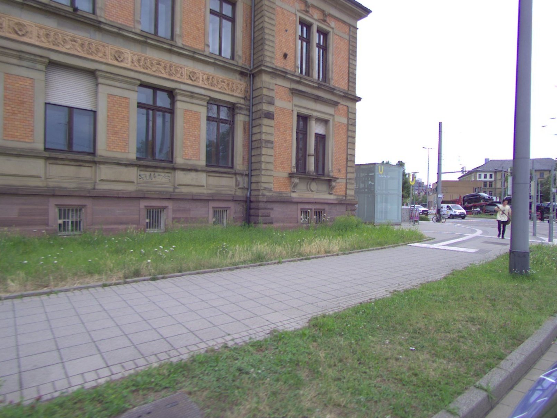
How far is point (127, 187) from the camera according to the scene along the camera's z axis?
11.4 m

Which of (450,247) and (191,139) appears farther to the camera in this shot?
(191,139)

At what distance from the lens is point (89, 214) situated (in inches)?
421

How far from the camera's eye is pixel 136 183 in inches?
459

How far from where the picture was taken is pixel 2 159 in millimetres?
9310

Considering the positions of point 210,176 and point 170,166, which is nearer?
point 170,166

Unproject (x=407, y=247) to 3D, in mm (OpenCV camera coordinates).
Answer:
(4048, 1153, 10937)

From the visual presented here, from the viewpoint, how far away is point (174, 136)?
12550 millimetres

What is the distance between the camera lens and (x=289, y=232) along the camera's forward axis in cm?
1187

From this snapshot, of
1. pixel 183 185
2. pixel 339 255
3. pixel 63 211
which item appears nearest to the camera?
pixel 339 255

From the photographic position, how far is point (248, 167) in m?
14.5

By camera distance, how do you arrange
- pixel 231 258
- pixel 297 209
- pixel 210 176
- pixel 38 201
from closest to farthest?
pixel 231 258
pixel 38 201
pixel 210 176
pixel 297 209

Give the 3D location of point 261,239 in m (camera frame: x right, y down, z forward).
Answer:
(-0.51, 0.86, 10.28)

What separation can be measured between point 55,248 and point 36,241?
127 centimetres

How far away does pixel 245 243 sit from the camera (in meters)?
9.44

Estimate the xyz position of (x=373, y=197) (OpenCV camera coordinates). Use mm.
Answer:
(6553, -761, 23974)

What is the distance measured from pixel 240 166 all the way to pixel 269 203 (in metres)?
1.89

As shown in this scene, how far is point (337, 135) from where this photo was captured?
1689 centimetres

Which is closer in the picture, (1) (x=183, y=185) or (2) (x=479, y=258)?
(2) (x=479, y=258)

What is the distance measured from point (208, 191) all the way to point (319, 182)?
17.9 feet

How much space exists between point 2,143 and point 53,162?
1.27 meters

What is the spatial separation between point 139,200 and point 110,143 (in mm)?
1991

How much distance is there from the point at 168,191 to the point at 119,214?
5.99 ft
